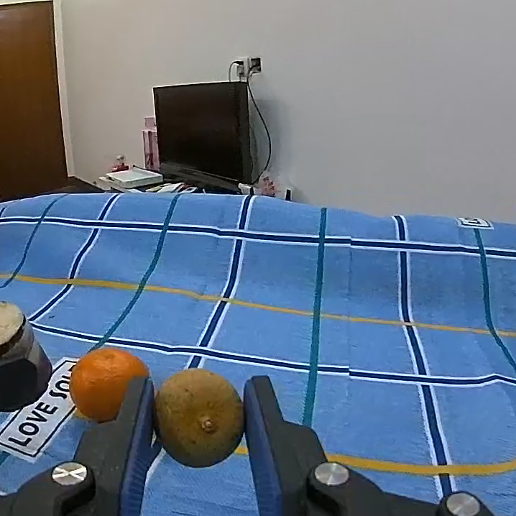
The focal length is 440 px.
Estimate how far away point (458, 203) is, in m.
1.174
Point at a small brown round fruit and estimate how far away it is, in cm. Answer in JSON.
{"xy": [199, 411], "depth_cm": 11.0}
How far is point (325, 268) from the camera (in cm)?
37.8
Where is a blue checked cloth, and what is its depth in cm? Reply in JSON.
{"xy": [391, 333], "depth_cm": 31.2}
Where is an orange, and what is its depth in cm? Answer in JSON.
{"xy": [100, 379], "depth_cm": 23.9}
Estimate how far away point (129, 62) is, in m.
2.796
